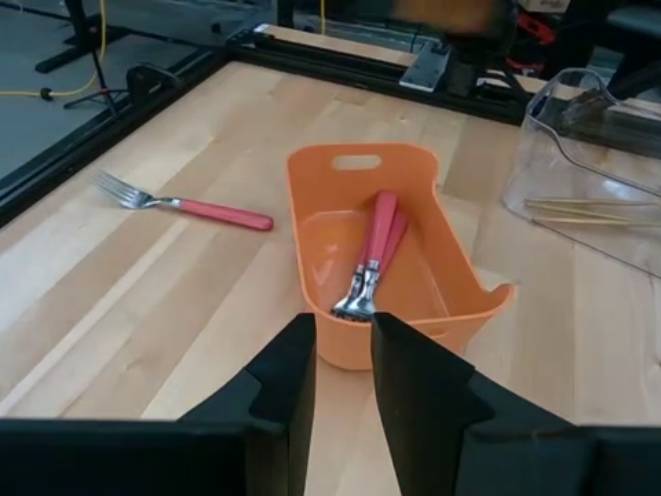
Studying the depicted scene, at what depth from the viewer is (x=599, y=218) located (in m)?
0.491

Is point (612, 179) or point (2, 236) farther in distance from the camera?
point (612, 179)

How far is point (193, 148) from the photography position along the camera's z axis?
21.23 inches

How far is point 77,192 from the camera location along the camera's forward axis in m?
0.460

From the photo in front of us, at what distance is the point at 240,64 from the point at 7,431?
2.522ft

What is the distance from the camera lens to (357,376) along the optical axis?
339mm

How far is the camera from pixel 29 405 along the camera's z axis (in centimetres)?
29.4

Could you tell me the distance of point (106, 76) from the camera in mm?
2601

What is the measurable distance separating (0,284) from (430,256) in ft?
1.243

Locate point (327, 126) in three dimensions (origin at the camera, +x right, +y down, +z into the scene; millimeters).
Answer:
(-6, -163, 601)

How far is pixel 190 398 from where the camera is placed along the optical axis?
31.1 centimetres

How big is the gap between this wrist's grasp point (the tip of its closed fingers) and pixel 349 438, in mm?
224

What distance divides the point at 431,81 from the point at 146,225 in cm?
46.8

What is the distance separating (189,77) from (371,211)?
38.1 cm

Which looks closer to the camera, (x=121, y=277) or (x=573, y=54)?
(x=121, y=277)

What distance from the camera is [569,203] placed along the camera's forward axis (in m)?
0.485

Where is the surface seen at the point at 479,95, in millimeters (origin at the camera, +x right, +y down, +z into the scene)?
(216, -221, 664)

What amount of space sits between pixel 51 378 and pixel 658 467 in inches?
14.38

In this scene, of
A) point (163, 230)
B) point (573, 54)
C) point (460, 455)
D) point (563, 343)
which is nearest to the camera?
point (460, 455)

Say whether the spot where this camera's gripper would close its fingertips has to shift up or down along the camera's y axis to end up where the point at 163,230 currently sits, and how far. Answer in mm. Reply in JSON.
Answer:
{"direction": "up", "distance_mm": 37}

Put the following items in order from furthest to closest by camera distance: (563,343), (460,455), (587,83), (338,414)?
(587,83)
(563,343)
(338,414)
(460,455)

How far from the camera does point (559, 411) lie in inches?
13.16

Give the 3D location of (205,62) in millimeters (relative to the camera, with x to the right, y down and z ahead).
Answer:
(-195, -288, 683)

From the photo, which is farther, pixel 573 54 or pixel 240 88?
pixel 573 54

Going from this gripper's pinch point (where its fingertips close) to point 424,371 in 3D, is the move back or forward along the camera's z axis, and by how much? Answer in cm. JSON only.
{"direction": "back", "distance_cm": 3.5}

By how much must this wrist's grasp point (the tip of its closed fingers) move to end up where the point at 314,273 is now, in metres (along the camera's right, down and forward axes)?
(-0.018, 0.003, 0.296)

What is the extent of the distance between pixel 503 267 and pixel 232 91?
0.452 m
